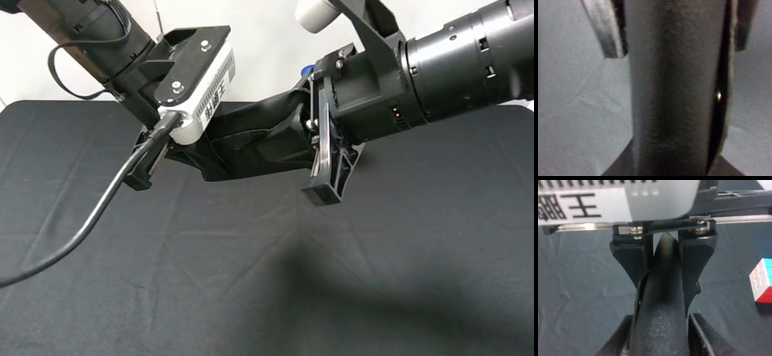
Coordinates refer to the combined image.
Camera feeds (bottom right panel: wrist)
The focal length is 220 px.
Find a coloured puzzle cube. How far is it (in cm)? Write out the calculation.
Pixel: (762, 281)
Edge pixels: (760, 260), (760, 302)
Size in the image = 302 - 260 = 42 px
Physical size ≈ 7.5 cm
Depth = focal length × physical size / size in the image = 220 × 7.5 / 42 = 39.3 cm
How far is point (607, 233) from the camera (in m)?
0.447
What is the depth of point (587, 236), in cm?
43.9
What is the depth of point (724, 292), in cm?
39.9
